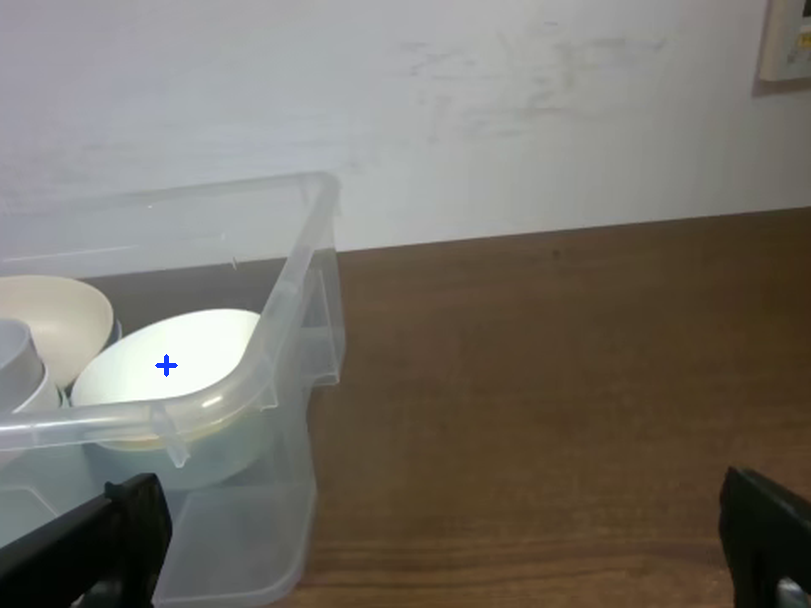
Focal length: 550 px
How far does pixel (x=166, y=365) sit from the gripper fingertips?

Looks like 312 millimetres.

